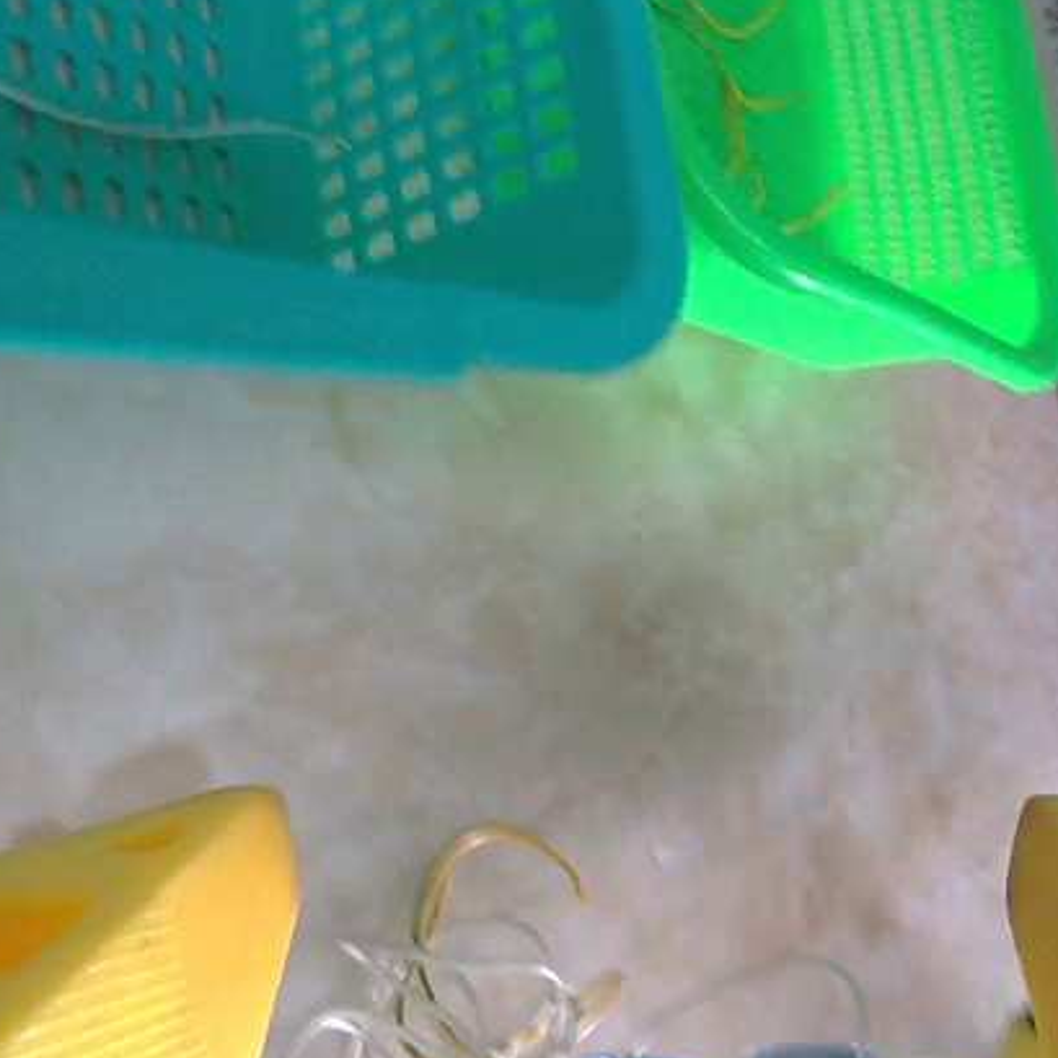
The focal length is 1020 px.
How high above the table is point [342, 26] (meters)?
Measured up from the table, point [342, 26] is at 0.032m.

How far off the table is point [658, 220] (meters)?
Relative to the table, the height of point [658, 220] is 0.105m.

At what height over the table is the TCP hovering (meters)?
The tool tip's height over the table is 0.161m.

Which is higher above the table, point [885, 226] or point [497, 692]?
The one that's higher is point [885, 226].

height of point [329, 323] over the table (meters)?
Relative to the table, the height of point [329, 323] is 0.105m.

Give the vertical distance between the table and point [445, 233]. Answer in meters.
Measured up from the table, point [445, 233] is at 0.055m.

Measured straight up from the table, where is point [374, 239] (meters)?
Point [374, 239] is 0.033m above the table.

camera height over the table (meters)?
The lens's height over the table is 0.230m.

